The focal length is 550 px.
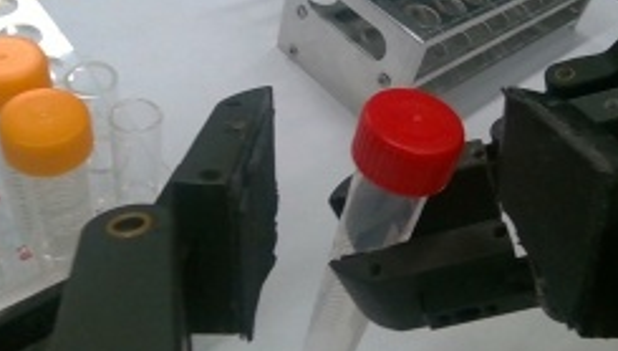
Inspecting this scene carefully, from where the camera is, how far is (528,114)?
94mm

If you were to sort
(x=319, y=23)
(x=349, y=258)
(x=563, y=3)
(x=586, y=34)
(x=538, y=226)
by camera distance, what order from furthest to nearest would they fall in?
1. (x=586, y=34)
2. (x=563, y=3)
3. (x=319, y=23)
4. (x=349, y=258)
5. (x=538, y=226)

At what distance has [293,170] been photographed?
296 millimetres

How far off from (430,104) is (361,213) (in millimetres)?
29

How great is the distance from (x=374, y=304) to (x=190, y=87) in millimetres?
228

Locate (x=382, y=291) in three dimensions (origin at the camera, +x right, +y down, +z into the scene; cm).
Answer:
(1.6, 2.5, 12.2)

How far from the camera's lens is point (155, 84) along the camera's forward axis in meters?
0.318

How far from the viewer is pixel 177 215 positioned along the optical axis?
0.078m

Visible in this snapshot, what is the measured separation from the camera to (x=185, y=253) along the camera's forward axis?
0.080 metres

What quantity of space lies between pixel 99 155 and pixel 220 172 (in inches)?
4.66

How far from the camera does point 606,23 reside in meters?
0.461

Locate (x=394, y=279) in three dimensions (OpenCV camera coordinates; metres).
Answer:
(0.018, 0.022, 0.119)

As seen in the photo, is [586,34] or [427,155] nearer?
[427,155]

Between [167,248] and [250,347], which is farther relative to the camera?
[250,347]

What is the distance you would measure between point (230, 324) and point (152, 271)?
26mm

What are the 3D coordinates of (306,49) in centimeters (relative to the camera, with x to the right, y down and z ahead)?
(-0.1, -8.0, 33.9)

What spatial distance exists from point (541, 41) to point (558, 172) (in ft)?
1.257

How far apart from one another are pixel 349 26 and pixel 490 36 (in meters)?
0.090

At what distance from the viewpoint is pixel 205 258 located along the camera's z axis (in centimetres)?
8.1

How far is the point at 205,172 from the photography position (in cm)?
7.9

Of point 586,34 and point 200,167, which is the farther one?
point 586,34

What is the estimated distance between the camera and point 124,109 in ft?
0.528

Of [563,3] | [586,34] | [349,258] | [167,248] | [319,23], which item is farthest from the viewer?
[586,34]
